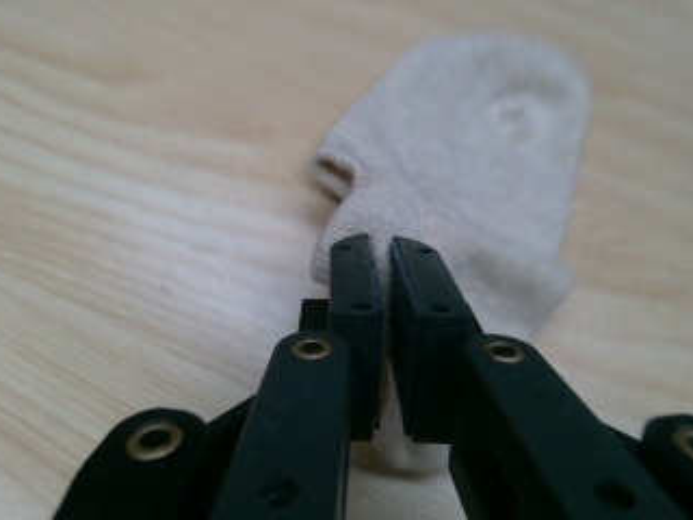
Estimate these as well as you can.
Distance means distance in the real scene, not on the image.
Q: How far apart, point to point, are the point at (224, 224) and the point at (507, 209)? Use a full sentence.
A: The point at (224, 224) and the point at (507, 209) are 9.2 centimeters apart.
Q: The point at (648, 219) vs the point at (89, 295), which is nearer the lens? Use a full sentence.
A: Between the point at (89, 295) and the point at (648, 219), the nearer to the camera turns out to be the point at (89, 295).
Q: Camera-to-point at (224, 224) range? Use a full sentence.
A: As far as I can tell, the point at (224, 224) is 13.8 centimeters from the camera.
Q: If I'm looking through this camera, how far away is the point at (507, 209)? Use a full sentence.
A: The point at (507, 209) appears at a camera distance of 15.7 centimeters.
Q: What's the depth of the point at (37, 187) in this frame? Use a full sentence.
A: The range from the camera to the point at (37, 187) is 13.5 centimeters.
